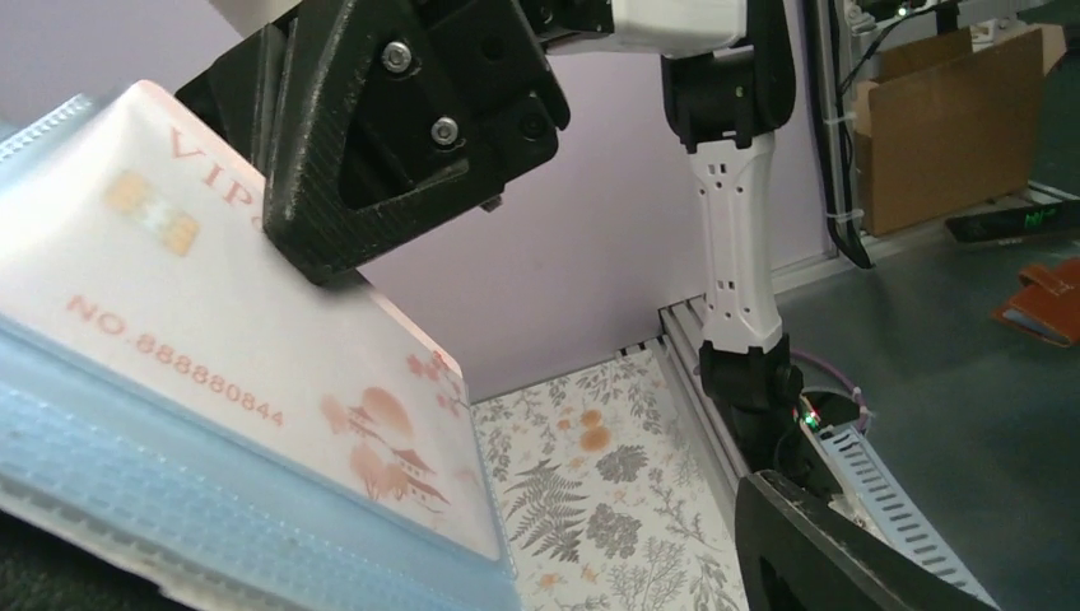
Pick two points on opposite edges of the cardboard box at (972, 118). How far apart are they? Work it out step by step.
Real span ≈ 25.5 cm
Edges: (857, 149), (1041, 100)
Span in the image = √((1041 − 857)² + (149 − 100)²) = 190 px
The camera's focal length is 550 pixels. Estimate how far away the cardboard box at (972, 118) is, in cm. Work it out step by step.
Distance = focal length × real span ÷ span in the image = 550 × 25.5 ÷ 190 = 73.8 cm
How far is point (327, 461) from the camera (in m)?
0.069
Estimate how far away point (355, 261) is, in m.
0.102
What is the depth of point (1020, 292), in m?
0.613
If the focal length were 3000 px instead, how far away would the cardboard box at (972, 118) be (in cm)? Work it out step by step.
Distance = focal length × real span ÷ span in the image = 3000 × 25.5 ÷ 190 = 402.6 cm
